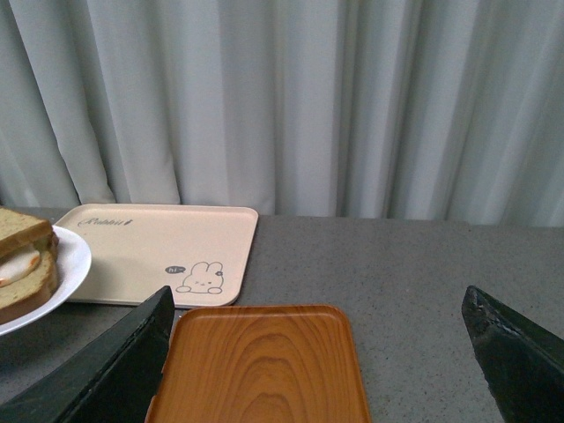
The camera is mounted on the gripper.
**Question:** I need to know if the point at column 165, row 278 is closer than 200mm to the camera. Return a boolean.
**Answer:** false

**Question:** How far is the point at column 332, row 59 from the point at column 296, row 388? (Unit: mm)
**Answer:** Close to 471mm.

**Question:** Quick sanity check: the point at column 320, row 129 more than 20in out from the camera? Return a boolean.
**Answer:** true

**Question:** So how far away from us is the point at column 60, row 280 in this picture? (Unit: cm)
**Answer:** Depth: 43.1cm.

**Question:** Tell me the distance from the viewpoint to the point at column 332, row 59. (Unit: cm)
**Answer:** About 55.1cm from the camera.

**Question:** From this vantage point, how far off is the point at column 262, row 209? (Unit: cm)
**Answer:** 70.6cm from the camera.

